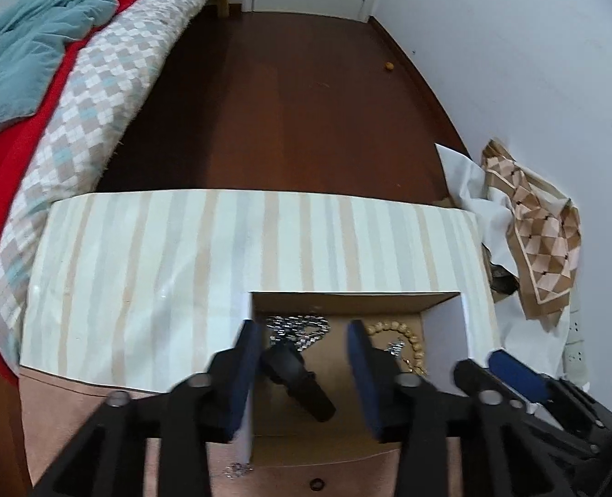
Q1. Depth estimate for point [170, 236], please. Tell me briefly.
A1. Somewhere near 268 millimeters.

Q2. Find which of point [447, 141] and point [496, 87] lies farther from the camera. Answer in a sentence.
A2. Point [447, 141] is farther.

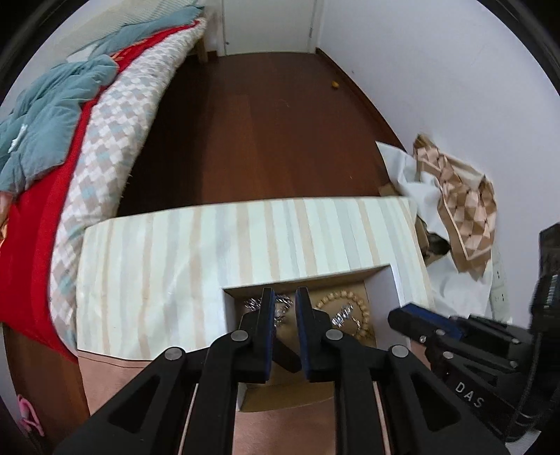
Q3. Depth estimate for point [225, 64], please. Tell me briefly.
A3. Somewhere near 1338 millimeters.

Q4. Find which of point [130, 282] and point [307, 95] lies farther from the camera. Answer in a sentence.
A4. Point [307, 95] is farther.

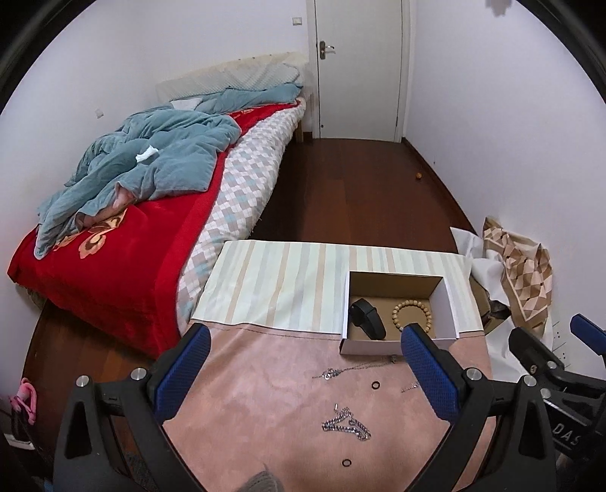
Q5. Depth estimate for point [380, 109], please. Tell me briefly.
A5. Somewhere near 1896 millimeters.

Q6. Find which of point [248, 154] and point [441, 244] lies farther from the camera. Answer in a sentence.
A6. Point [441, 244] is farther.

